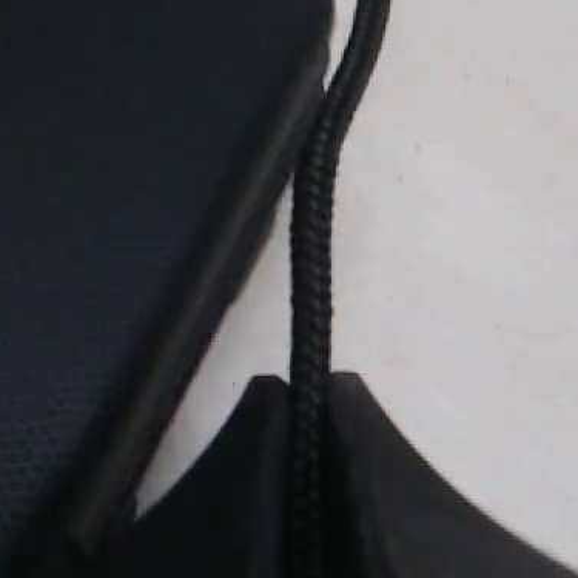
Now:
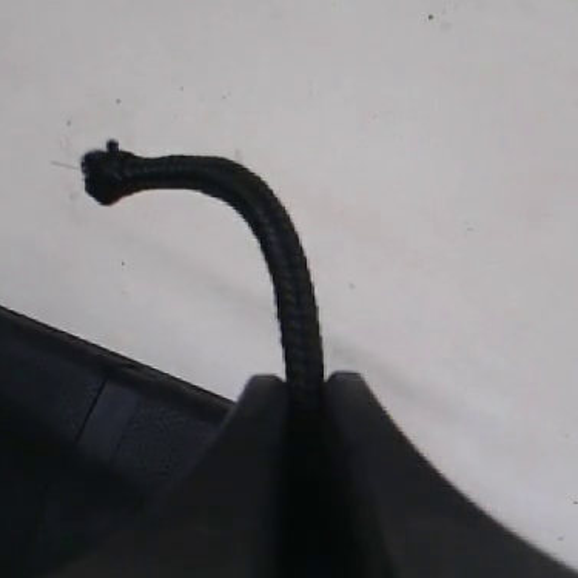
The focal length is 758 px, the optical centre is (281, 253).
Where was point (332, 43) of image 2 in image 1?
out of view
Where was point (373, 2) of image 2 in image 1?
out of view
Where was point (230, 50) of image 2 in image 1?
out of view
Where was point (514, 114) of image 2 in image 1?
out of view
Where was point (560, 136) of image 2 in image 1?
out of view
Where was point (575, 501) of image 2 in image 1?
[421, 156]
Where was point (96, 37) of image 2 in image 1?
out of view
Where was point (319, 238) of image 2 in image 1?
out of view
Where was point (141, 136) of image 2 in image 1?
out of view
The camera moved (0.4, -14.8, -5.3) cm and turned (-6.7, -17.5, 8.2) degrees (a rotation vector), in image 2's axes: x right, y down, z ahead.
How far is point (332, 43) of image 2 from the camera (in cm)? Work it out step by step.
Match in image 1: out of view, so can't triangulate
Depth ≈ 32.2 cm
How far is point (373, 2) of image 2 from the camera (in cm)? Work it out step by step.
Match in image 1: out of view, so can't triangulate
Depth ≈ 32.6 cm
